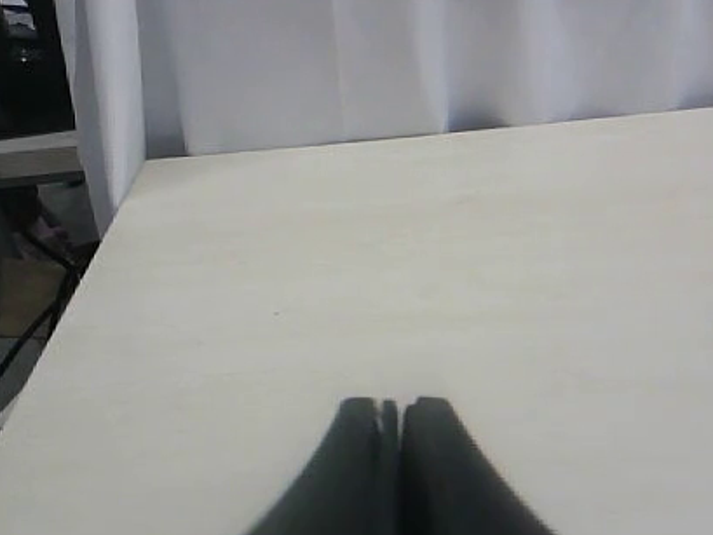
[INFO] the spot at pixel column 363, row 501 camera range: 8.6 cm
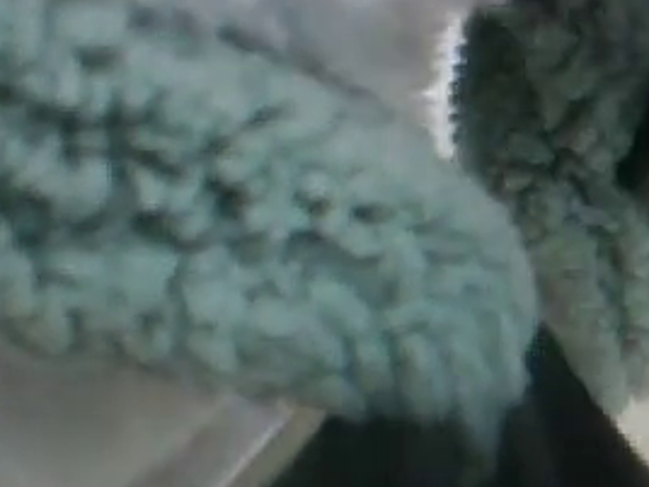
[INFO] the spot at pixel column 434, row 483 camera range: 8.5 cm
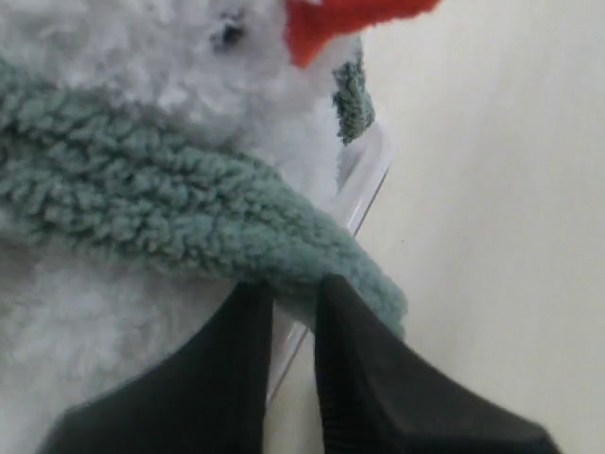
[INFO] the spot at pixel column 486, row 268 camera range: 23.4 cm
